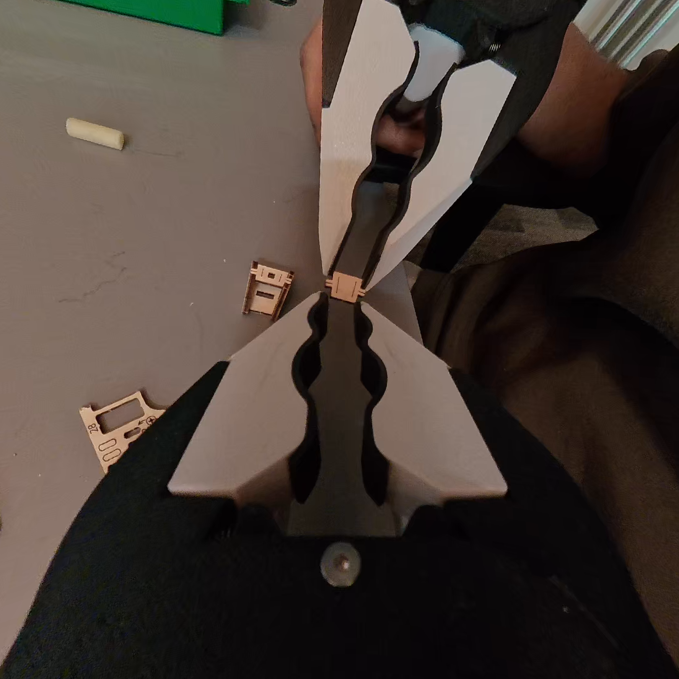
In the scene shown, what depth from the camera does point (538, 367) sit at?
19.7 centimetres

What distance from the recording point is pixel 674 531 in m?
0.138

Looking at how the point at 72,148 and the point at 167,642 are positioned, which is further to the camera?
the point at 72,148

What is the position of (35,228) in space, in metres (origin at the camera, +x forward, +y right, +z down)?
(0.166, -0.147, -0.054)

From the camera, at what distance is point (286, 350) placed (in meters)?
0.101

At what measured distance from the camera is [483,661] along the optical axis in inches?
1.64

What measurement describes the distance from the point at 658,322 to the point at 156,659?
196mm

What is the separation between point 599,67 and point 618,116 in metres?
0.036

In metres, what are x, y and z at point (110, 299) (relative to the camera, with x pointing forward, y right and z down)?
(0.163, -0.109, -0.019)

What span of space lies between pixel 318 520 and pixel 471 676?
118 mm

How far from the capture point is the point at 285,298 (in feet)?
0.617

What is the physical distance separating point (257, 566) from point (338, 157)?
0.135 meters

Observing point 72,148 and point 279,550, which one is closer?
point 279,550

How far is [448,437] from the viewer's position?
0.246 ft

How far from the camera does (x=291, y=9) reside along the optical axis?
30.8 centimetres

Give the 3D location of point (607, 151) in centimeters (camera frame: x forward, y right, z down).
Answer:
(25.3, 20.7, -14.5)

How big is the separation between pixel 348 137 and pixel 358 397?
4.69 inches

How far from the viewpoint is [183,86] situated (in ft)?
0.760

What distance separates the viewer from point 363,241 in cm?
22.1

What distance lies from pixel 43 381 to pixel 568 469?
0.243 meters
